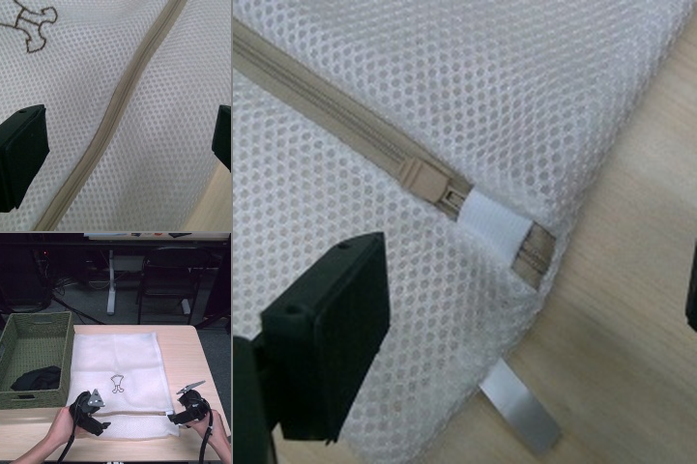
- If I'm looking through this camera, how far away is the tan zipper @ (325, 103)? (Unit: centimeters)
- 14.3cm
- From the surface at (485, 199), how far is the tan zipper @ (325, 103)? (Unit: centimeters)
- 6.7cm
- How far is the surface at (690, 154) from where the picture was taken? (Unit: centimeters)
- 13.7cm
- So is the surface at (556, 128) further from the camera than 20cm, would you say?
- no
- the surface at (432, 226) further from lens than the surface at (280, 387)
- yes
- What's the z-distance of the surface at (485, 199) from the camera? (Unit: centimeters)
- 11.8cm
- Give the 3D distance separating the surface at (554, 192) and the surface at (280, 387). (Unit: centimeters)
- 7.9cm
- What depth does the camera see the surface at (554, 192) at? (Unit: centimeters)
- 11.4cm
